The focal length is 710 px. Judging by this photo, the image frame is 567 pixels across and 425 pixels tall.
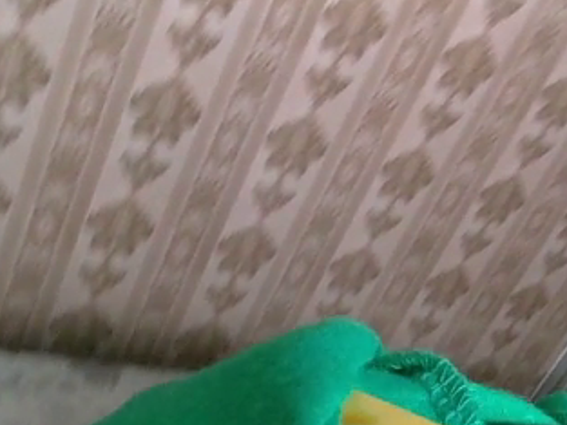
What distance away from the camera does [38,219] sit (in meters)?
0.676

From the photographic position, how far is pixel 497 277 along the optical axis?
0.917 meters

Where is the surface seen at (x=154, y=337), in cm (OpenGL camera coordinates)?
(-14.4, -13.9, -80.1)

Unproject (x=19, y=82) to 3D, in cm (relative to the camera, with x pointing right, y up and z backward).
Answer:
(-22.8, 11.2, -59.5)

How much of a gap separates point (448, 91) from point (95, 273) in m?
0.412

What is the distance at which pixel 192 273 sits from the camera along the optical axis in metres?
0.768

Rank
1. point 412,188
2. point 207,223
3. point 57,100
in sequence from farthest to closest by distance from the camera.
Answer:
point 412,188 > point 207,223 > point 57,100

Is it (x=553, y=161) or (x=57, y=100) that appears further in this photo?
(x=553, y=161)

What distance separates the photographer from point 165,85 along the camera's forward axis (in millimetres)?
637

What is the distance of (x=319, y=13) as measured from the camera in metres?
0.640

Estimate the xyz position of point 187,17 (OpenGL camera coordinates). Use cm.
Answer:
(-8.4, 17.2, -60.6)

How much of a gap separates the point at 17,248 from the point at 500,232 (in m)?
0.557

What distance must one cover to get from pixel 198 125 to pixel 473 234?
38.0 centimetres

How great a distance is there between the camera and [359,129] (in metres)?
0.727

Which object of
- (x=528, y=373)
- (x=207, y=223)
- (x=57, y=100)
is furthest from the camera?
(x=528, y=373)

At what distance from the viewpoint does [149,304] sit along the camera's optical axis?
0.774 meters

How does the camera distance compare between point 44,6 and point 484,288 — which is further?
point 484,288

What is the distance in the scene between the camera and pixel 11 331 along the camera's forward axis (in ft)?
2.427

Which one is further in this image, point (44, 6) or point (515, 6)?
point (515, 6)

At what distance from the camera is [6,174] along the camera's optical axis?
25.21 inches

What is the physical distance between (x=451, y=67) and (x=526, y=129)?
0.137 metres

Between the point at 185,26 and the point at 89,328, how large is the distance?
1.149 feet

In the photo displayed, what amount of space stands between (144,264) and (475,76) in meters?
0.399
